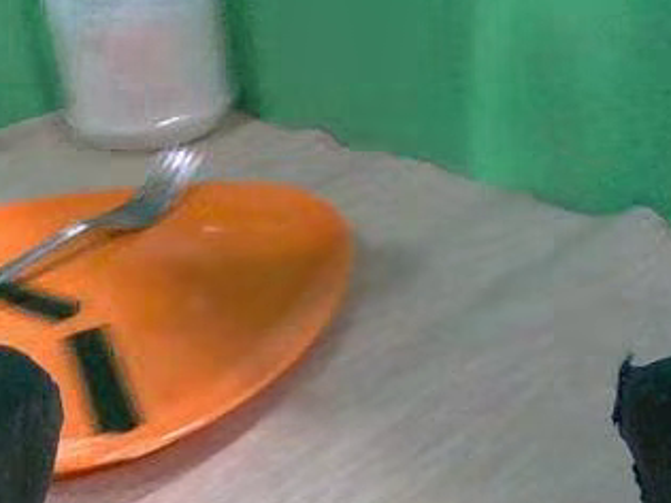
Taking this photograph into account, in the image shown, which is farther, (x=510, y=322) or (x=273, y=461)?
(x=510, y=322)

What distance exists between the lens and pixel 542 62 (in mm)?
426

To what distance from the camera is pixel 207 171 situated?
509 millimetres

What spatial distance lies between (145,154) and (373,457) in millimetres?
315

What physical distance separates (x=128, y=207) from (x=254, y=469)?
199 millimetres

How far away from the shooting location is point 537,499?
269mm

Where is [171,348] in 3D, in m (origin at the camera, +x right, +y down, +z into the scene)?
(-0.066, 0.039, 0.339)

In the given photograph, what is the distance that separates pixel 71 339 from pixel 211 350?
64 millimetres

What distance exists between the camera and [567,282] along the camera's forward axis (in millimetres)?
377

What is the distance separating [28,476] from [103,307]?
29.3 centimetres

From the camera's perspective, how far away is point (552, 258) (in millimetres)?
395

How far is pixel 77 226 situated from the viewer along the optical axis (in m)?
0.418

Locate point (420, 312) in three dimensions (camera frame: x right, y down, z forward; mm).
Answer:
(35, 26, 364)

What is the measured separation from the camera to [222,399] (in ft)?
0.975

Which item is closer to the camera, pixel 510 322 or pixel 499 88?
pixel 510 322

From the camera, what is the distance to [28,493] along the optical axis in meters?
0.087

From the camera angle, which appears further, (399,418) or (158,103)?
(158,103)
